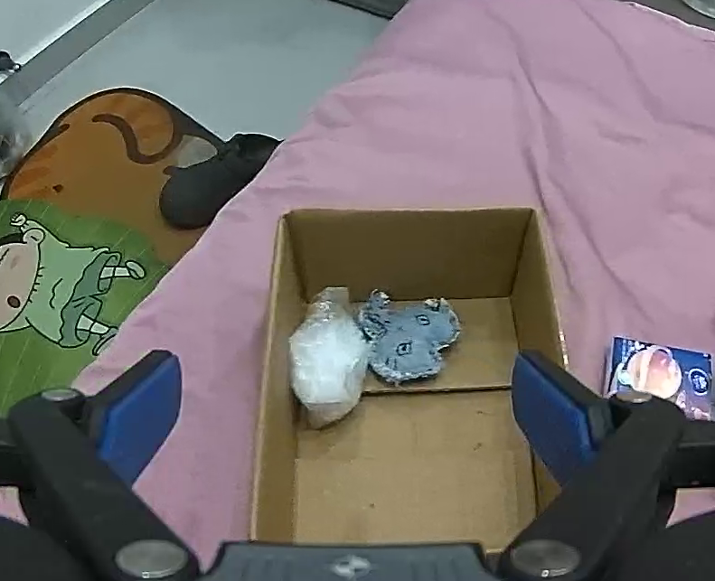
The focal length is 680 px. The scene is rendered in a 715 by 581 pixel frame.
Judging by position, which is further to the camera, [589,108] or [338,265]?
[589,108]

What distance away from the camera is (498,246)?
41.2 cm

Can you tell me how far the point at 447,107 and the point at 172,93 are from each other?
2.979ft

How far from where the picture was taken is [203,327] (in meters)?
0.45

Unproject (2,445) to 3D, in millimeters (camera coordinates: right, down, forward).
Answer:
(-52, 24, 88)

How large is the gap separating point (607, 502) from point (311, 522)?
33.0 cm

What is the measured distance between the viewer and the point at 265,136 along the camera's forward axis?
1.13 metres

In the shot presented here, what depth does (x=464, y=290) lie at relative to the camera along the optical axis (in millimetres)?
449

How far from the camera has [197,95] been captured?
130.5cm

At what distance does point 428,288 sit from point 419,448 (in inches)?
4.26

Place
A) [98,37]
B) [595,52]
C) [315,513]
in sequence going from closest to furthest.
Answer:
[315,513] < [595,52] < [98,37]

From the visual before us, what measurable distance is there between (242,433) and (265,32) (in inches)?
48.18

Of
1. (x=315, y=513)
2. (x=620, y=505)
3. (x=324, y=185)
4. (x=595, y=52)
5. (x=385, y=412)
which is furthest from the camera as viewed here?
(x=595, y=52)

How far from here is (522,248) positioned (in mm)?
409

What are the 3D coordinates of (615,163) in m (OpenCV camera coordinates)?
(0.216, -0.102, 0.529)

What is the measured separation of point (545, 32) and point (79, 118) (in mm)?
988

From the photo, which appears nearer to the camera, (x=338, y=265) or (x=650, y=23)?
(x=338, y=265)

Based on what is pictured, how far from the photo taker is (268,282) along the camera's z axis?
1.541 feet

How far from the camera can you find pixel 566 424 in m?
0.11

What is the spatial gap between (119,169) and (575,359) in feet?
3.21

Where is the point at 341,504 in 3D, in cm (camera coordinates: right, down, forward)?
(-0.9, 12.8, 38.7)

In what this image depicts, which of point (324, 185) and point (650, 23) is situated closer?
point (324, 185)

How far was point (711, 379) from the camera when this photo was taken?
398 mm
